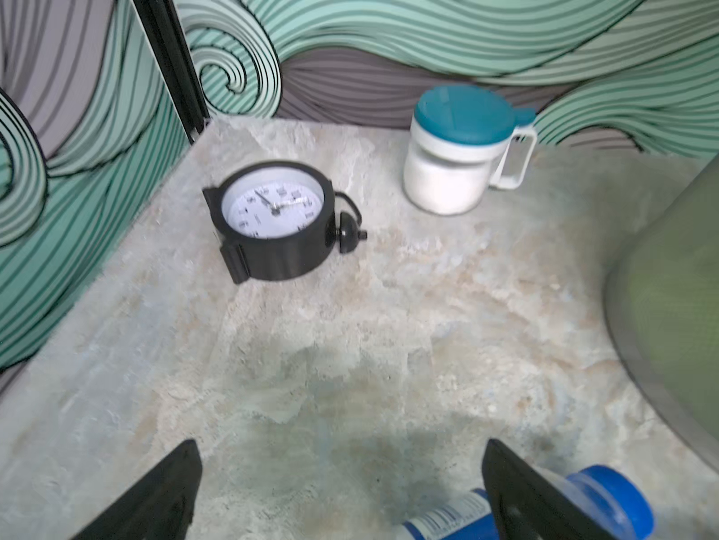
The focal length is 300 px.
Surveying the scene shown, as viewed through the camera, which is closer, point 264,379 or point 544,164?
point 264,379

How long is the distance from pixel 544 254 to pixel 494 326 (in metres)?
0.095

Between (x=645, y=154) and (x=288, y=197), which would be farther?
(x=645, y=154)

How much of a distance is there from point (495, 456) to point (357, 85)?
41.0cm

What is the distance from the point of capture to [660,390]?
204 millimetres

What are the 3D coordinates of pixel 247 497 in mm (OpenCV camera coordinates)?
(-64, 121, 166)

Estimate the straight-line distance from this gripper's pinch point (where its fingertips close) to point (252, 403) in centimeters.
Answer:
12.5

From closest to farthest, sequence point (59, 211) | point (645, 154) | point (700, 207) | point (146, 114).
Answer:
point (700, 207), point (59, 211), point (146, 114), point (645, 154)

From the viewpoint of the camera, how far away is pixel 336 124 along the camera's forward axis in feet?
1.311

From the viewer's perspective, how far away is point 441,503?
0.171m

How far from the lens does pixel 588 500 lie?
15.3 cm

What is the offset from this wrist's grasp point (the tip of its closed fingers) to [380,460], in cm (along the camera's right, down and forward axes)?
(1.9, 5.4, 8.9)

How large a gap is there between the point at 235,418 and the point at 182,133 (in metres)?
0.398

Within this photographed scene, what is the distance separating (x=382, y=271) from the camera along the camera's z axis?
0.868ft

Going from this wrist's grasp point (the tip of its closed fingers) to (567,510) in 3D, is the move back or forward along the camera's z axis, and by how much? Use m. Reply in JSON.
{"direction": "back", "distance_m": 0.026}

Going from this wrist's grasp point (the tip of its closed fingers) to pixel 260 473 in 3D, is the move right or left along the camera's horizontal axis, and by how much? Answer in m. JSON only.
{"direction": "left", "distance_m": 0.052}

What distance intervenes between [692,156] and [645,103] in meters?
0.104

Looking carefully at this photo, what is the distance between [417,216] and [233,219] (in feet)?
0.570

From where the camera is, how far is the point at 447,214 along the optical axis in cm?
30.4

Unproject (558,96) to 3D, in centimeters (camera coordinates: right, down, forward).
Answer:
(23.8, -19.5, 38.6)

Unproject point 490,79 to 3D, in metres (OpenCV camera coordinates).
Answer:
(0.155, -0.213, 0.378)

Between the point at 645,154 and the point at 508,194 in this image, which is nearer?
the point at 508,194

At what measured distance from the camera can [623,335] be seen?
227 millimetres

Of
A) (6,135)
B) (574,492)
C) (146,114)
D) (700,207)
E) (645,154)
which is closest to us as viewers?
(574,492)

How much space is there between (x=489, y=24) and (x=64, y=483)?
0.510m

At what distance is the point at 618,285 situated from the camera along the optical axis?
0.244m

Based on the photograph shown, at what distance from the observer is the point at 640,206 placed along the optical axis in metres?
0.331
